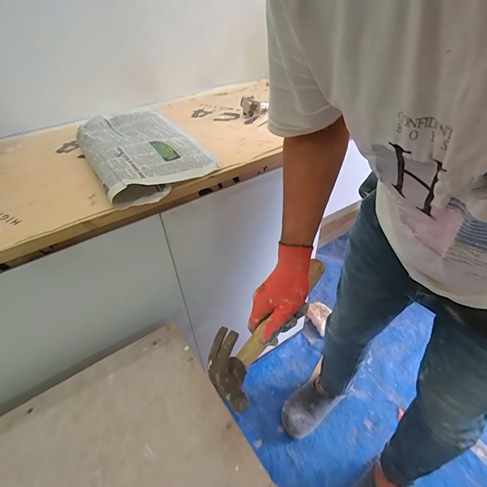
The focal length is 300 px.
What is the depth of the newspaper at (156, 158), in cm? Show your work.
Edges: (109, 201), (206, 149)
Actual span ~ 19.6 cm
Span in the image = sqrt((206 - 109)**2 + (201 - 149)**2) = 110 px
Distance from the camera = focal length * actual span / span in the image = 300 * 19.6 / 110 = 53.5 cm
